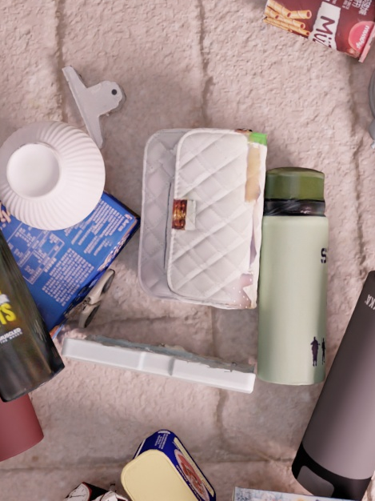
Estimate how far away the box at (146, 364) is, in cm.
78.4
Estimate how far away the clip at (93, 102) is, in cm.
83.8
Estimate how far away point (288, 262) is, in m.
0.765
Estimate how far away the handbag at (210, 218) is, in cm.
79.7
